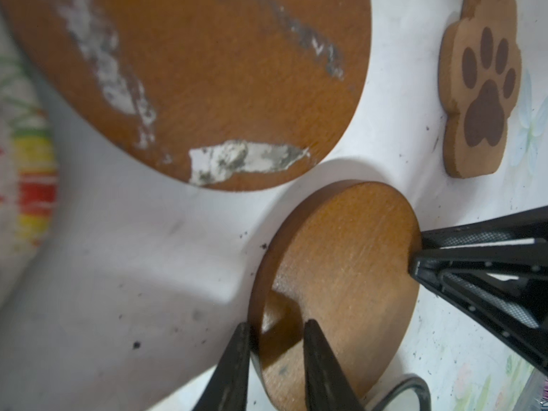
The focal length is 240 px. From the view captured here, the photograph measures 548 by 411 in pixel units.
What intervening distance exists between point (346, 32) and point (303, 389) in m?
0.137

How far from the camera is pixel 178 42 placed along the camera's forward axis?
6.1 centimetres

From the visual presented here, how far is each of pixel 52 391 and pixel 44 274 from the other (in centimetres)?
3.2

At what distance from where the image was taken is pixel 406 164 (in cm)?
13.7

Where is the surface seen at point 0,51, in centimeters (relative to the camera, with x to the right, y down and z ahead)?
(-5.6, -2.9, 4.9)

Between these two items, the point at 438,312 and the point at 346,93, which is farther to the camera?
the point at 438,312

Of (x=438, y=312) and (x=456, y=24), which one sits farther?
(x=438, y=312)

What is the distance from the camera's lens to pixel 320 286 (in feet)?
0.329

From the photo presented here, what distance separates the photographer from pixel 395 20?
115mm

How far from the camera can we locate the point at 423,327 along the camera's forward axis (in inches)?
7.11

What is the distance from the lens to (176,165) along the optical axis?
0.215 ft

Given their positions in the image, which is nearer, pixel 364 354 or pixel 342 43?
pixel 342 43

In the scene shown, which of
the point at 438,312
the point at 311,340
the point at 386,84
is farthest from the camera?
the point at 438,312

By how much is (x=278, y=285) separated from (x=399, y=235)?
0.074 metres

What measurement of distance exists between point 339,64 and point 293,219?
0.192 feet

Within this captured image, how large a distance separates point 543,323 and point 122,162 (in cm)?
19.4

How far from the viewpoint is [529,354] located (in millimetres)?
112

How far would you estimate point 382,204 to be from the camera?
0.371ft

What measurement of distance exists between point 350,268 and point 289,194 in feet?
0.140

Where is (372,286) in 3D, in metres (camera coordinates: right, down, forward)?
(0.049, 0.038, 0.119)

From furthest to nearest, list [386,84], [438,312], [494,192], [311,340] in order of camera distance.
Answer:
1. [494,192]
2. [438,312]
3. [386,84]
4. [311,340]

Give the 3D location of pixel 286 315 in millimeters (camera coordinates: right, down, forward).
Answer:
(5, 39, 93)

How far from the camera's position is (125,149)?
5.9 cm
